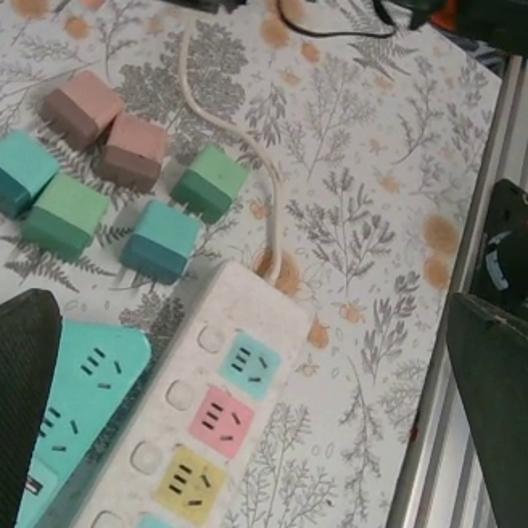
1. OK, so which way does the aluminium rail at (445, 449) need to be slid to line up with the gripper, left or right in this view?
Left.
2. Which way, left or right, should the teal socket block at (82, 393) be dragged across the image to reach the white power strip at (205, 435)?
Right.
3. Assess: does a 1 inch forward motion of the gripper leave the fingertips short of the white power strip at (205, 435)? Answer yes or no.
Yes.
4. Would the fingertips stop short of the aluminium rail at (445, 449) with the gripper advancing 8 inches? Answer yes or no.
No.
